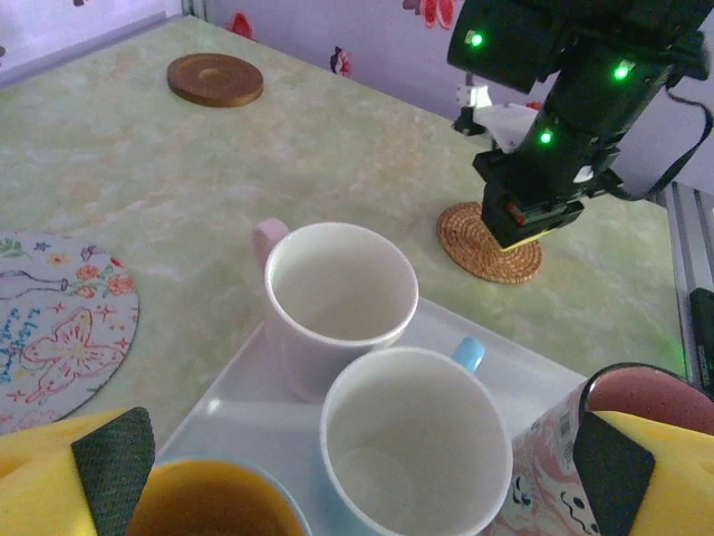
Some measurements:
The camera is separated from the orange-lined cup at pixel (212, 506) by 167 millimetres.
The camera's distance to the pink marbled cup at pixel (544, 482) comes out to 199 millimetres.
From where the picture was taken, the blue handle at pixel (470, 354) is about 225 millimetres away.
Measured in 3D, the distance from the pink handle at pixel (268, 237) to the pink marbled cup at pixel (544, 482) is 189 millimetres.
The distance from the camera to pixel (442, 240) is 415 millimetres.
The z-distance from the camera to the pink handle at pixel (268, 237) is 257 millimetres.
